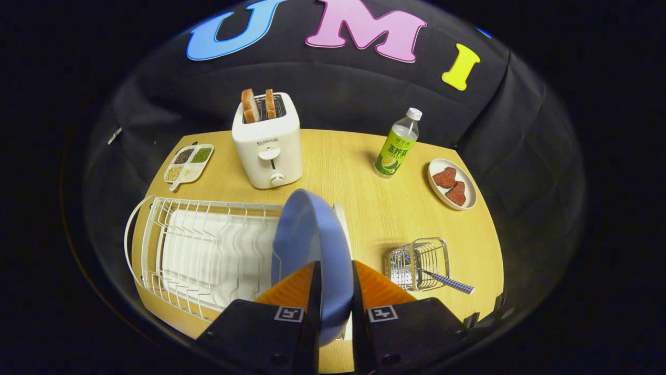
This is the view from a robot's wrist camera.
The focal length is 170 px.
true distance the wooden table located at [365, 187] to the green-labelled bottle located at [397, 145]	0.14 metres
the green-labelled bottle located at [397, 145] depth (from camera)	0.34 metres
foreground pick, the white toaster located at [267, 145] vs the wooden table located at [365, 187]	The white toaster
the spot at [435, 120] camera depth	0.60 metres
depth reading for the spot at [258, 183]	0.33 metres
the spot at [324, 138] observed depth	0.50 metres
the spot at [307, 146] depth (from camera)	0.47 metres
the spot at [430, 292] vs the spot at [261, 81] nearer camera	The spot at [430, 292]
